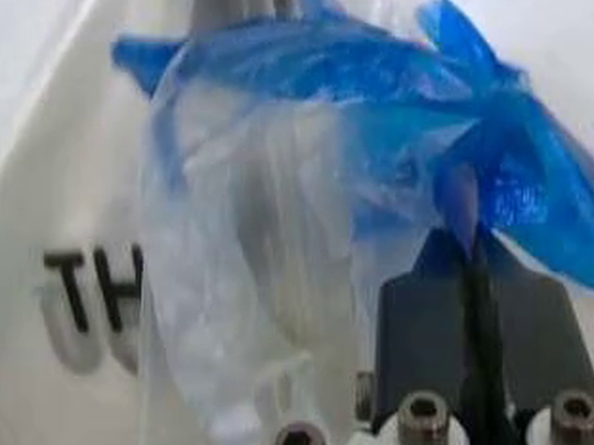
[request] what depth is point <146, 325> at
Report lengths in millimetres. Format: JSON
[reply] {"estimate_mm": 281}
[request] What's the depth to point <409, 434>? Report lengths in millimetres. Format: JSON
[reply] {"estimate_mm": 87}
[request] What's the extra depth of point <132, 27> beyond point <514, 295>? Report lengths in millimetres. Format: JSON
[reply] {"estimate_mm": 144}
